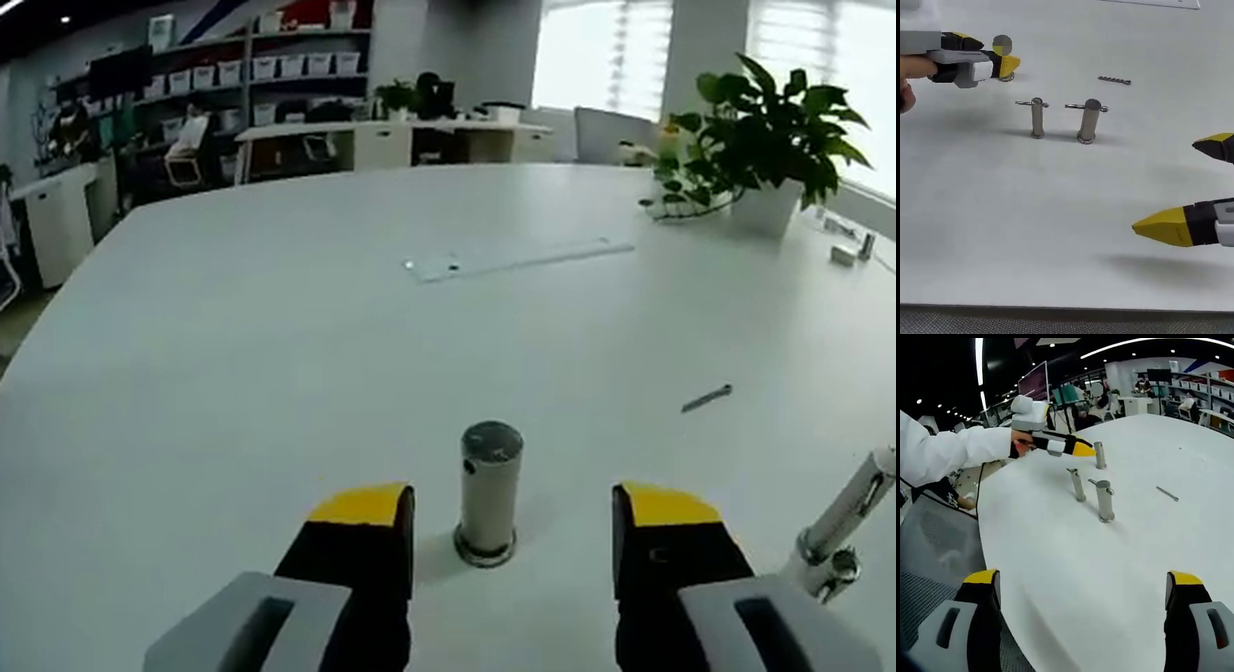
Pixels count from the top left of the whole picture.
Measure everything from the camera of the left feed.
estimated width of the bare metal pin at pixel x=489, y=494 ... 1.8 centimeters
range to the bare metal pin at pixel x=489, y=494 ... 12.6 centimeters
